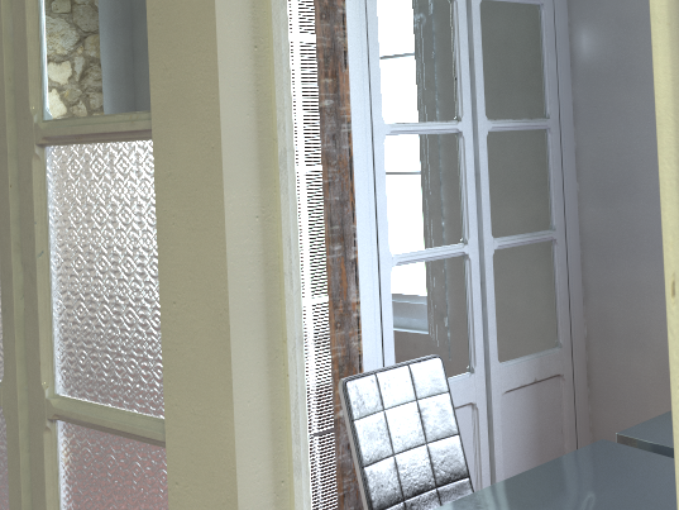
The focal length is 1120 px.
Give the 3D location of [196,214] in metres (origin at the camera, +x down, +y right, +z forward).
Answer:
(-0.05, -0.17, 1.36)

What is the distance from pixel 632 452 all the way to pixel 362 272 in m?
0.97

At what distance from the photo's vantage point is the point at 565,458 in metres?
3.18

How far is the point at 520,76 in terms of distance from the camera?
4192 mm

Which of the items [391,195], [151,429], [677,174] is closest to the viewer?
[677,174]

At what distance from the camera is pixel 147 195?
1.58m

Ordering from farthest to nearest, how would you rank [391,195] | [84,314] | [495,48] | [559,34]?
[559,34] > [495,48] > [391,195] > [84,314]

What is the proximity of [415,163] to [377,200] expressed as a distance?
239mm

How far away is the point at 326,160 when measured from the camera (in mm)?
3446

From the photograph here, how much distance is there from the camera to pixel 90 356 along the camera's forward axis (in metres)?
1.72

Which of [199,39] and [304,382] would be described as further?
[304,382]

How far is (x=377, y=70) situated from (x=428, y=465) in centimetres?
124

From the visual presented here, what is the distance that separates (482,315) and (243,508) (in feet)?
9.15

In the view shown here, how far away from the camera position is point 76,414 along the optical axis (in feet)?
5.71

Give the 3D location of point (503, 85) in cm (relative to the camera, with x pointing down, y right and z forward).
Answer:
(-63, 61, 412)

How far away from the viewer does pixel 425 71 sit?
3798mm

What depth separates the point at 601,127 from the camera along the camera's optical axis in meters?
4.35

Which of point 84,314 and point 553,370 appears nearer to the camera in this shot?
point 84,314

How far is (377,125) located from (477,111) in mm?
535

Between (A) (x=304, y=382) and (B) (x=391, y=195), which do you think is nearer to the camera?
(A) (x=304, y=382)

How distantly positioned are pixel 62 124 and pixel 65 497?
58 centimetres

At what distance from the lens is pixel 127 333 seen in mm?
1651

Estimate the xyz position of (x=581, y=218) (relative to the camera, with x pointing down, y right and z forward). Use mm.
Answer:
(-147, 959, 4466)
